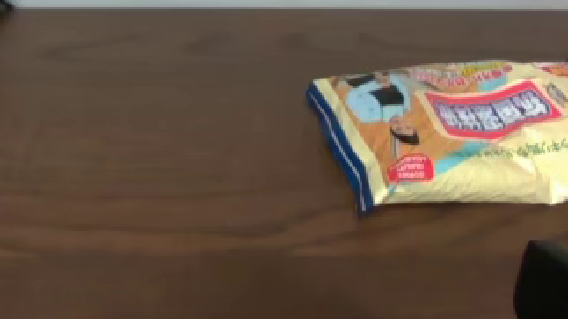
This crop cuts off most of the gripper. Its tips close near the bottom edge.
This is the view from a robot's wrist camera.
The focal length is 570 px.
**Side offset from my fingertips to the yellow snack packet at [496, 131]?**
Looks like 18 centimeters to the right.

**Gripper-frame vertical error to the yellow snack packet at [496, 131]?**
Shift 10 centimeters down.

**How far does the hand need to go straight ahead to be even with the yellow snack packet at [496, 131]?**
25 centimeters in the pointing direction.

